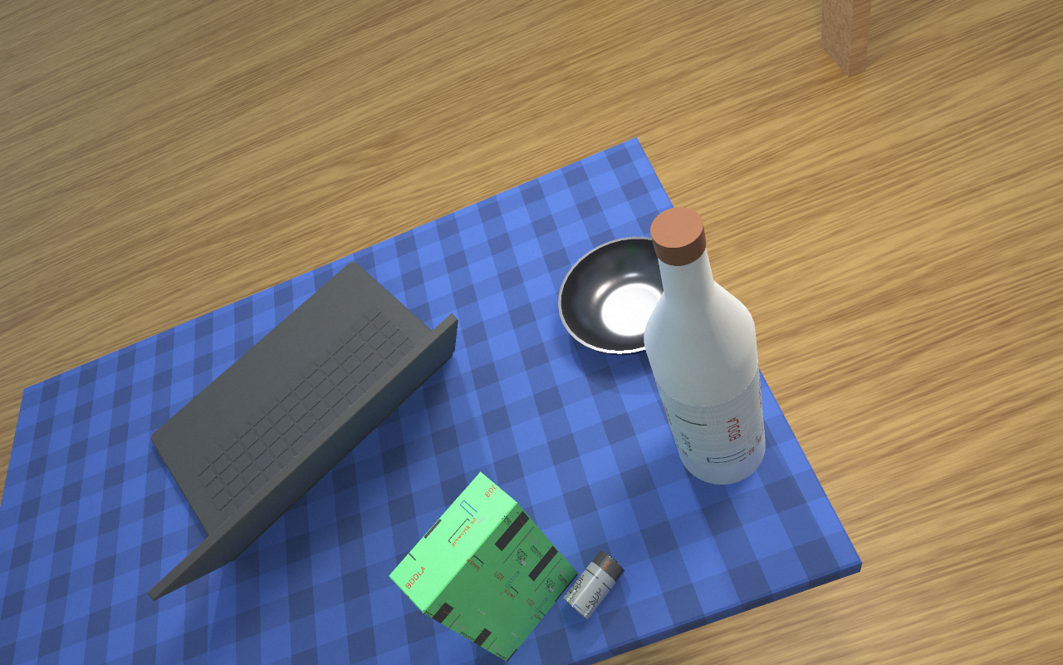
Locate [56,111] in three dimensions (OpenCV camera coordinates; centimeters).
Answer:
(-183.7, -85.3, 289.9)

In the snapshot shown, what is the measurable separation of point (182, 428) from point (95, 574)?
0.171 metres

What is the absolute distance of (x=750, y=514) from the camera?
24.74 inches

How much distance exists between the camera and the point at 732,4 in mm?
2077

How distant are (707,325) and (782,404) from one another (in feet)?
3.320

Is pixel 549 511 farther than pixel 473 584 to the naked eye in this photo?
Yes

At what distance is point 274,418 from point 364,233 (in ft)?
4.122

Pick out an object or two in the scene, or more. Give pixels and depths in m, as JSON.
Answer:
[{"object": "bottle", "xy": [703, 357], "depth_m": 0.489}, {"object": "laptop", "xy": [292, 411], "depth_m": 0.815}]

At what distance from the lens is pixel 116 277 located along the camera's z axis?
222.2cm

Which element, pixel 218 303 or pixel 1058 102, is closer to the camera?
pixel 1058 102

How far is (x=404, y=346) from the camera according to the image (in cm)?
82.0

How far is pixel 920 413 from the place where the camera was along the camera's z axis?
1.328m

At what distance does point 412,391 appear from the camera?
79.3 centimetres

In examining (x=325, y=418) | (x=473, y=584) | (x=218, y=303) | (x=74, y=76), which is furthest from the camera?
(x=74, y=76)

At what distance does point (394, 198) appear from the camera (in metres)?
2.050

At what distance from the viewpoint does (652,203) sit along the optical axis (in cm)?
84.4

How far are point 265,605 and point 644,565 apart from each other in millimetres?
364

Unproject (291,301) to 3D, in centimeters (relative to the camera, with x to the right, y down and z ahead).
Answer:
(-29.7, -3.9, 92.8)
